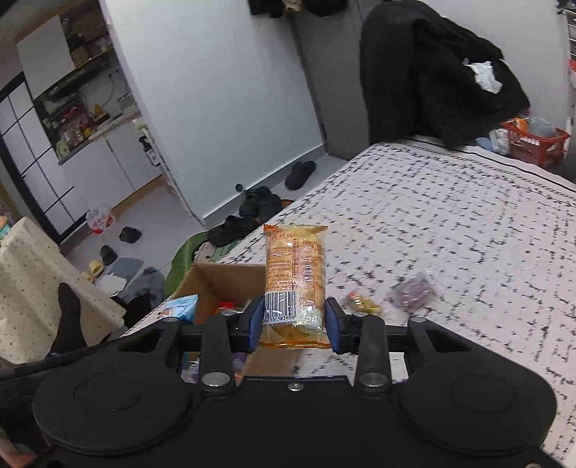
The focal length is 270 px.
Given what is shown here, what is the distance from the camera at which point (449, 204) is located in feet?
1.334

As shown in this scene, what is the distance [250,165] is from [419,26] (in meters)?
1.191

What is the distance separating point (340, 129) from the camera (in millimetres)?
1507

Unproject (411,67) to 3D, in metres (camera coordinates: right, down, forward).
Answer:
(0.252, -0.368, 0.457)

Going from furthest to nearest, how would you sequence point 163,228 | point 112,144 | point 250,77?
point 112,144, point 163,228, point 250,77

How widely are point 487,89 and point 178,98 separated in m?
1.243

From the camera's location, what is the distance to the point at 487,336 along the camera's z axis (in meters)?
0.230

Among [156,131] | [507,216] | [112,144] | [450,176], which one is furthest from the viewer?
[112,144]

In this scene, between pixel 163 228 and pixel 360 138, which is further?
pixel 163 228

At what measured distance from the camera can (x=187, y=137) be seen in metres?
1.192

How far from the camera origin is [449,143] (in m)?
0.501

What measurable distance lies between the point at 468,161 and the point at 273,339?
1.805 feet

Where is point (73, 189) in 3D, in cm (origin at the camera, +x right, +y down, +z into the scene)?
(-232.6, -50.4, 207.0)

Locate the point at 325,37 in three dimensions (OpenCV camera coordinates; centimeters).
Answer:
(15.7, -104.0, 111.0)

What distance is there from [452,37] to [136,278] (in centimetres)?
167.5

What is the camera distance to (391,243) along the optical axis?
39.2cm

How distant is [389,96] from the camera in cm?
53.6

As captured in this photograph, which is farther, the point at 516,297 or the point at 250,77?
the point at 250,77

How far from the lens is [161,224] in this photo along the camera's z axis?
166.6 cm

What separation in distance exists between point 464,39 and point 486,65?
0.292 feet

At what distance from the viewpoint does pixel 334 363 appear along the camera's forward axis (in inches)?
11.20

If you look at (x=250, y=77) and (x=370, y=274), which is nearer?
(x=370, y=274)

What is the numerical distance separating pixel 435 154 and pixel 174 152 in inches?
45.26
